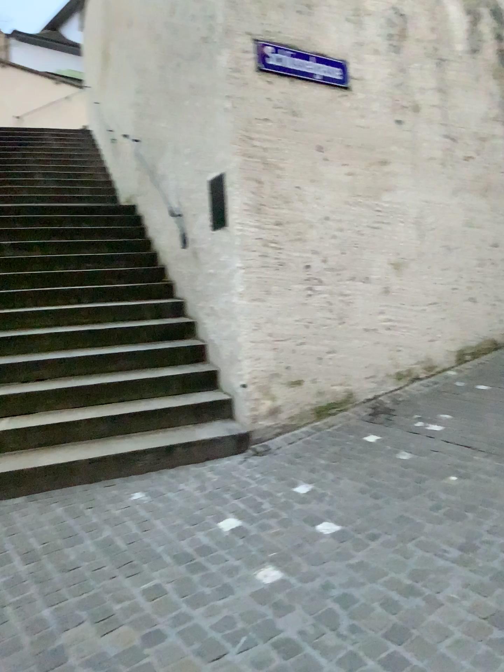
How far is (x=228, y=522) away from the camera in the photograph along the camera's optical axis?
2805mm

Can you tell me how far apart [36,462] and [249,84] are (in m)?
2.86

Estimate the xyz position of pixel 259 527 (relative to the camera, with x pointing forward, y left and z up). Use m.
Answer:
(2.74, -0.04, -0.98)

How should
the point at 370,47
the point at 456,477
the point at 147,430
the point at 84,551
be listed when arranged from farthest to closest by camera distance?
1. the point at 370,47
2. the point at 147,430
3. the point at 456,477
4. the point at 84,551

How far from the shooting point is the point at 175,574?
7.79ft

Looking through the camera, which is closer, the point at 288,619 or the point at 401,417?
the point at 288,619

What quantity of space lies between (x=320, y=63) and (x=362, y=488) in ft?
10.1

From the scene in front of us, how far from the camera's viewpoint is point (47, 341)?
4602 mm

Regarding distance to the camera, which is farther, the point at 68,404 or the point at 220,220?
the point at 220,220

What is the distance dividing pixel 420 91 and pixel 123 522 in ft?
13.9

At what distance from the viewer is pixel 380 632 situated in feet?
6.49

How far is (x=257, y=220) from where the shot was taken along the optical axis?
151 inches

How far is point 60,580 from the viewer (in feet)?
7.77

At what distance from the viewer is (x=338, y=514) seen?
111 inches

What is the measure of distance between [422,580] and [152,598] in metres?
1.09

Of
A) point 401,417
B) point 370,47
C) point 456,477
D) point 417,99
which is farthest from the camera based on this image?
point 417,99

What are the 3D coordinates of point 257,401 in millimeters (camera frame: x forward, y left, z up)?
(3834, -44, -504)

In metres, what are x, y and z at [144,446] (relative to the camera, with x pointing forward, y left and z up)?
(3.59, 0.69, -0.76)

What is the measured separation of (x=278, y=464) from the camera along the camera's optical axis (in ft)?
11.5

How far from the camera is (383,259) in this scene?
4.59 metres

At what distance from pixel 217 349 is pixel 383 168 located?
2022mm

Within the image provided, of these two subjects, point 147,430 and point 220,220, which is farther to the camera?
point 220,220

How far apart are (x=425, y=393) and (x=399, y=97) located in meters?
2.50
